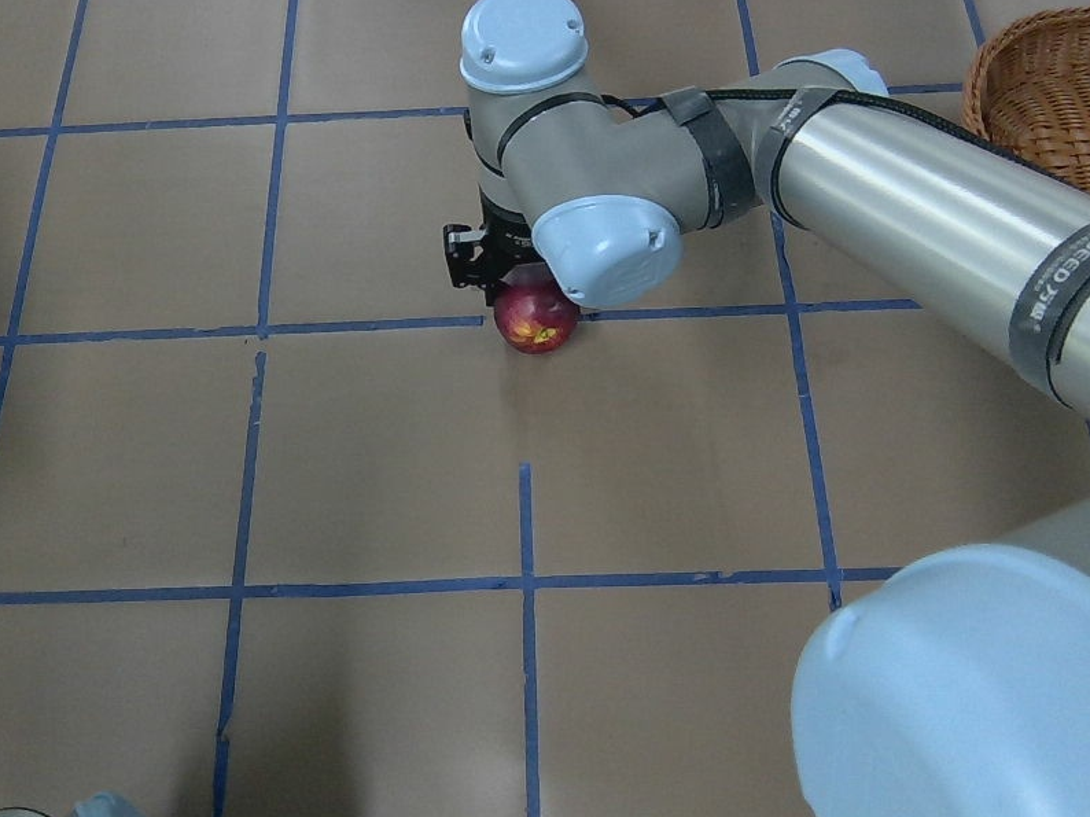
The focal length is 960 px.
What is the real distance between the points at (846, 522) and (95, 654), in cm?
62.4
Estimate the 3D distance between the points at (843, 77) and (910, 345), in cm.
37.9
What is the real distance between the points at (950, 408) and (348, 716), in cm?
56.5
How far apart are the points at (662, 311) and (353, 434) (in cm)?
30.0
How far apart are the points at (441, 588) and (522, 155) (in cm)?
39.0
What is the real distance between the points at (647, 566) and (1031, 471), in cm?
33.2
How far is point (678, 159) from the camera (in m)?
0.540
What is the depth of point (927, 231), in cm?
42.0
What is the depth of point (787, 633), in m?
0.759
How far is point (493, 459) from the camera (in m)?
0.832
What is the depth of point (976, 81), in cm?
88.8
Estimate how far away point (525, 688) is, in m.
0.751
